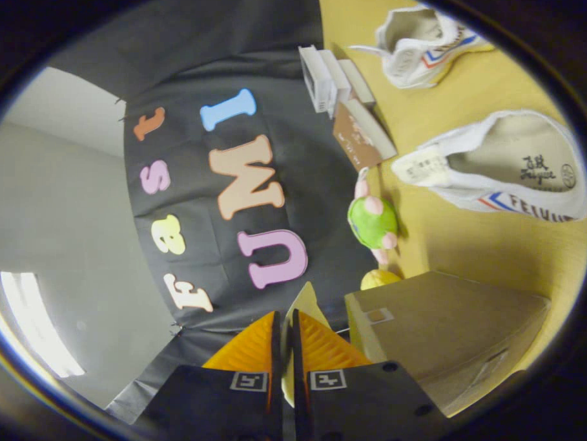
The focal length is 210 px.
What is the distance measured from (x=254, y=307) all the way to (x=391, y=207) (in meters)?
0.925

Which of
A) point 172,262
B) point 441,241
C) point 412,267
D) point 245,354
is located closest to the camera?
point 245,354

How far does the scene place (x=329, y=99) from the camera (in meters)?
0.516

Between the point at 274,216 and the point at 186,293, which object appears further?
the point at 186,293

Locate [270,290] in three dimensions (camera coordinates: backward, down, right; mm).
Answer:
(-1012, 405, -117)

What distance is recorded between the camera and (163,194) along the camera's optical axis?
1002 mm

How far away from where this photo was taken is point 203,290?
1068 millimetres

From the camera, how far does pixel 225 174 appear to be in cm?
94.5

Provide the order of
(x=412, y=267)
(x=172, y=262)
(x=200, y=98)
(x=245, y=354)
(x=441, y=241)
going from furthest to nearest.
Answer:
(x=172, y=262), (x=200, y=98), (x=412, y=267), (x=441, y=241), (x=245, y=354)

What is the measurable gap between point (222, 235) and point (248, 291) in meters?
0.365

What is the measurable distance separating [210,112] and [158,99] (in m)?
0.480

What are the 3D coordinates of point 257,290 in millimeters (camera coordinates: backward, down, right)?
(-1021, 411, -181)

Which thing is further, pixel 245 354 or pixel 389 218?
pixel 389 218

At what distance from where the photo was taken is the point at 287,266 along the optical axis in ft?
3.230

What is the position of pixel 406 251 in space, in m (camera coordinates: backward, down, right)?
(-0.427, 0.078, 0.257)

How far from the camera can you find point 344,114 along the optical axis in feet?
1.392

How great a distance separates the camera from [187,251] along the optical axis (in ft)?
3.411

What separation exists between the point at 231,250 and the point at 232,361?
0.978 m

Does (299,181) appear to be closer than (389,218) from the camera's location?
No

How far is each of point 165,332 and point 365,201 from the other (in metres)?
1.682

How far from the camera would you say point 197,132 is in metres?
0.920

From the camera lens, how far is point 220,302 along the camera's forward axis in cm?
106.3

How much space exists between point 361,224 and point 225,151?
767 millimetres
